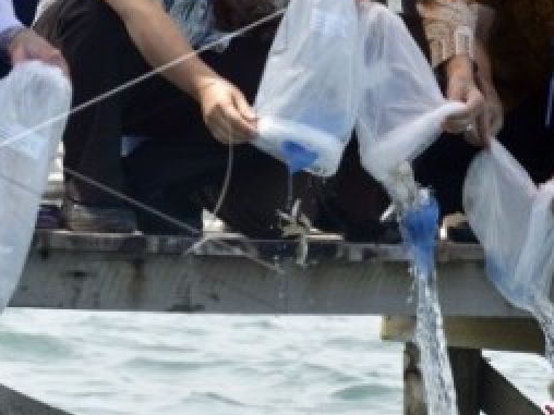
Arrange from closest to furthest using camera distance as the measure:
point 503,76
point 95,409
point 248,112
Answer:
point 248,112 → point 503,76 → point 95,409

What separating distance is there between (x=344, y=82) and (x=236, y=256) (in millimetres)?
740

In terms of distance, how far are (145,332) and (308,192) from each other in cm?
1992

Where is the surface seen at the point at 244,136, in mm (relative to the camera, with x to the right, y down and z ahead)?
(-84, -185, 13276)

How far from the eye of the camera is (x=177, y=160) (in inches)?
579

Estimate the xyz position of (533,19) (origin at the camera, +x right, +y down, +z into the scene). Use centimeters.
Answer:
(78, -58, 1553)

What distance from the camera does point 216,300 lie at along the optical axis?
45.8ft

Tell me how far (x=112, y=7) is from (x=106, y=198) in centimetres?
52

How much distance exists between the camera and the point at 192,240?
45.2ft

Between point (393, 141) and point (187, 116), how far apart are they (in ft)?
2.64

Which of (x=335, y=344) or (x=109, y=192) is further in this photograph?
(x=335, y=344)

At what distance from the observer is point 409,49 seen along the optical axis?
13.9 metres

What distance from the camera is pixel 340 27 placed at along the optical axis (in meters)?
13.5

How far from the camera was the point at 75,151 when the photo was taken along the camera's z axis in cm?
1389

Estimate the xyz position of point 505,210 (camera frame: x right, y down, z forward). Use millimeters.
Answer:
(655, 9, 14581)

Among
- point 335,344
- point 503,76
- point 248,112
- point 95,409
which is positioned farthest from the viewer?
point 335,344

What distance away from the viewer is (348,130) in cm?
1347

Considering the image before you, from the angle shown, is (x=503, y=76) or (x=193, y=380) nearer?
(x=503, y=76)

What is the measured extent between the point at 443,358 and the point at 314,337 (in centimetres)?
2083

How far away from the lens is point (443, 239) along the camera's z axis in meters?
15.0

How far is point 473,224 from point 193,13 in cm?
101

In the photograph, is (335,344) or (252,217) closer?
(252,217)

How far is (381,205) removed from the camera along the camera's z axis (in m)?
14.9
